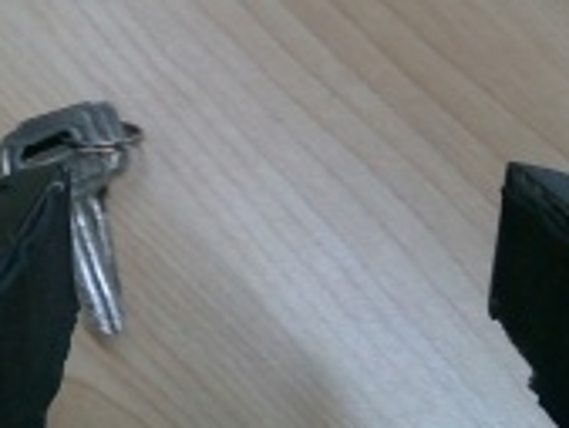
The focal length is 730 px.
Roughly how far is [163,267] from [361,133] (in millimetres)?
61

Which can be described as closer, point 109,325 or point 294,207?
point 109,325

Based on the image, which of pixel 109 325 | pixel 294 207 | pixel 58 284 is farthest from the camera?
pixel 294 207

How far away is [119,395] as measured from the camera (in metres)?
0.164

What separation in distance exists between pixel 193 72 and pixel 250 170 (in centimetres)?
3.1

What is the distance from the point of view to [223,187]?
18.2 centimetres

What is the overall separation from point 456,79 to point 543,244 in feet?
0.374

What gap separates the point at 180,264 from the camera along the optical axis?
0.175 m

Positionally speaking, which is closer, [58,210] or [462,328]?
[58,210]

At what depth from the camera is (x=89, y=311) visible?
0.166 m

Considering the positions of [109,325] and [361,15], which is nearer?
[109,325]

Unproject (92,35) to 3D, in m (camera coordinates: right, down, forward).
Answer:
(-0.052, -0.048, 0.191)

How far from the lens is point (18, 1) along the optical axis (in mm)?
192

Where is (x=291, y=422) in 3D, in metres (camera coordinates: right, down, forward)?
(0.001, 0.046, 0.166)

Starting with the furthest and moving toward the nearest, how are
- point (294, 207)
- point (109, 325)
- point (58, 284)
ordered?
1. point (294, 207)
2. point (109, 325)
3. point (58, 284)

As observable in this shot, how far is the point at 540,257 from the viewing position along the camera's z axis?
0.306ft

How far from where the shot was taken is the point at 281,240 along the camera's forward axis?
0.179 m

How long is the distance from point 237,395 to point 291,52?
90 millimetres

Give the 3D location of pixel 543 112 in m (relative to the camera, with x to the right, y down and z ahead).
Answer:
(0.068, -0.027, 0.197)

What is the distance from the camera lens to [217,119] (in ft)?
0.614

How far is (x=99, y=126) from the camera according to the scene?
0.574 ft

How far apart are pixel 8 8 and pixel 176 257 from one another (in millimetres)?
84

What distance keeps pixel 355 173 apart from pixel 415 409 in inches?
2.27
